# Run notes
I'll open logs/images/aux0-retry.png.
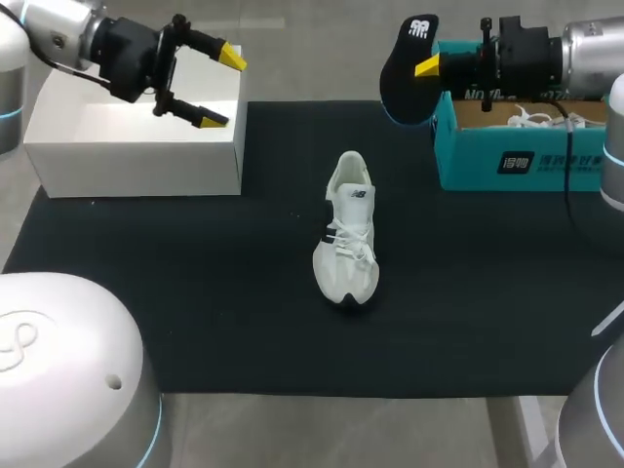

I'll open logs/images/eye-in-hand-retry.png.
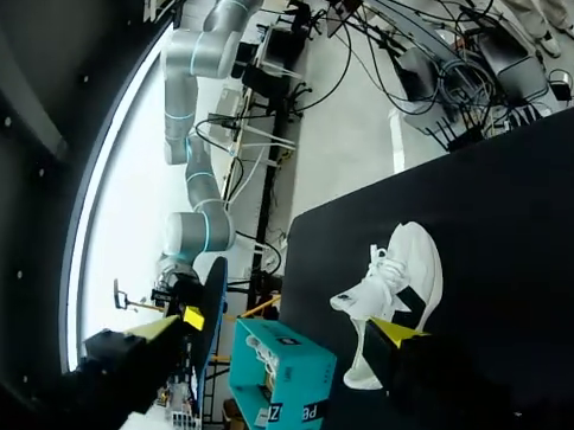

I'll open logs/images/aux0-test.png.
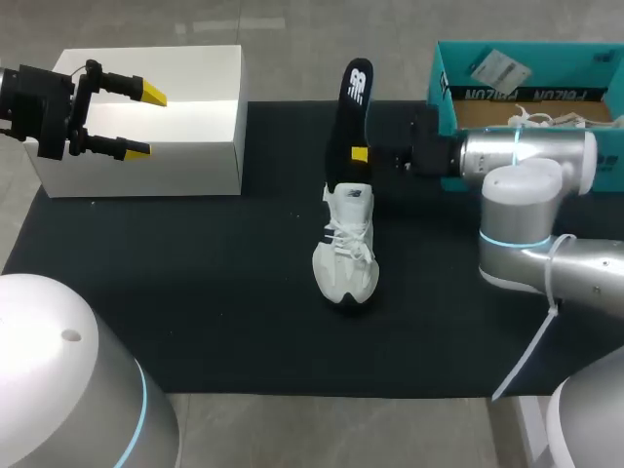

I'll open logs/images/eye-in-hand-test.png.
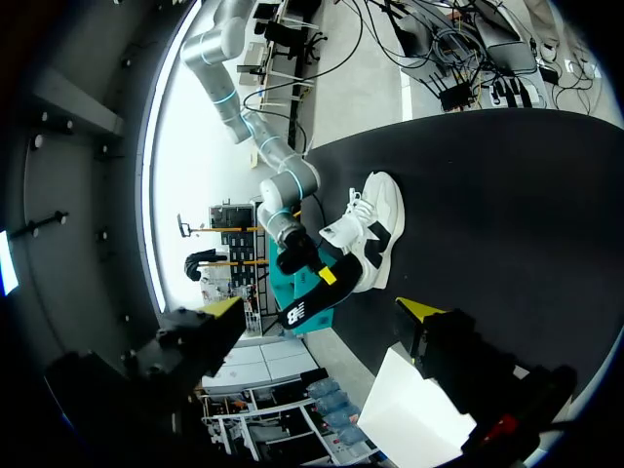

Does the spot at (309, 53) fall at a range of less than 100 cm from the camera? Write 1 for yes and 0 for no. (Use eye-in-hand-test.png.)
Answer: 0
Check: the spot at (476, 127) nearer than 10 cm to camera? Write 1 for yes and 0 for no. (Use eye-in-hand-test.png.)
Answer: 0
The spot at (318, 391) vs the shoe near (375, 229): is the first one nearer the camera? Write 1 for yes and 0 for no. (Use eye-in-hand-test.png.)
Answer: 0
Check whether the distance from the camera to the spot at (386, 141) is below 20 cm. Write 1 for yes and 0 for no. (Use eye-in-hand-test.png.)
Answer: 0
